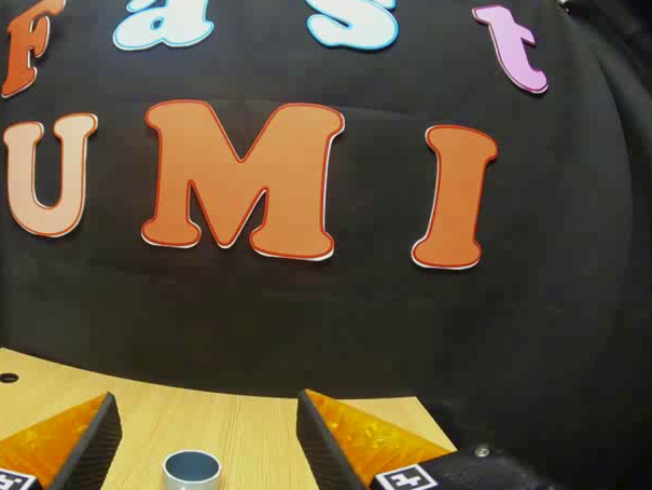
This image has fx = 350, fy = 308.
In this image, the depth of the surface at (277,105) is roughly 25.4 in.
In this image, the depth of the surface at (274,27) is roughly 24.6 in.
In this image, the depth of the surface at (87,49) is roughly 22.5 in.
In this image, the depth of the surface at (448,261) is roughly 28.6 in.
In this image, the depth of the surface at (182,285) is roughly 26.0 in.
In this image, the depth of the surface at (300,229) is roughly 26.4 in.
